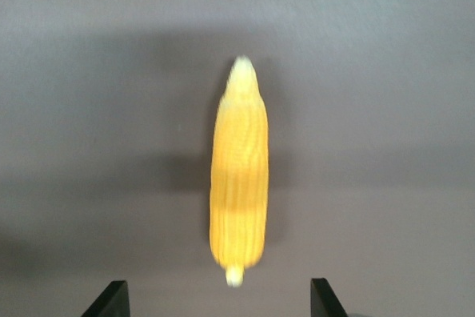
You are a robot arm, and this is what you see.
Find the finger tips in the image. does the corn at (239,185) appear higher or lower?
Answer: higher
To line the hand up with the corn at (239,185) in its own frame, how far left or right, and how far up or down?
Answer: 0.01 m to the right and 0.04 m up
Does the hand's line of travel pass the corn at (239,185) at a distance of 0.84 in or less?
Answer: nope
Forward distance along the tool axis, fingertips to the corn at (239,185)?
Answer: 0.09 m
